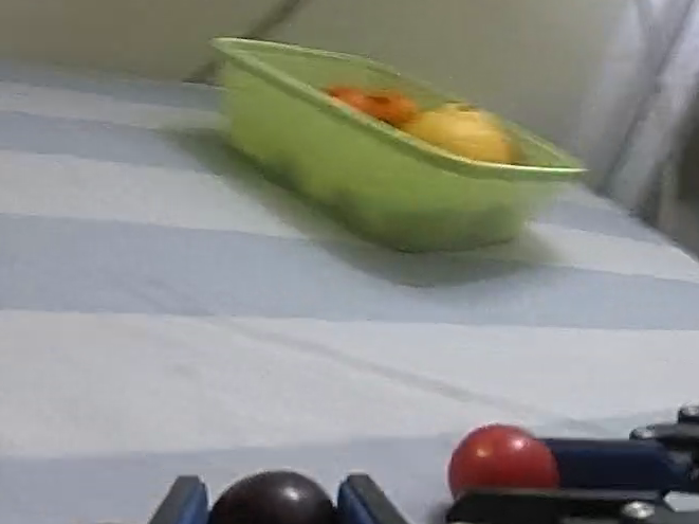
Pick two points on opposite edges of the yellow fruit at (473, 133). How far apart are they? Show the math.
Physical span ~ 5.1 cm
Opposite edges: (419, 115), (513, 146)
Span in pixels = sqrt((513 - 419)**2 + (146 - 115)**2) = 99 px
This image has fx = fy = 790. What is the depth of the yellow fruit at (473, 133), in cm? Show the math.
Depth = focal length * physical span / span in pixels = 790 * 5.1 / 99 = 40.7 cm
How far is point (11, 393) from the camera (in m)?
0.192
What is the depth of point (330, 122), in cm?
34.6
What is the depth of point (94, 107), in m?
0.417
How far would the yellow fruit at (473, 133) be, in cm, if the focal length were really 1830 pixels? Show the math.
Depth = focal length * physical span / span in pixels = 1830 * 5.1 / 99 = 94.3 cm
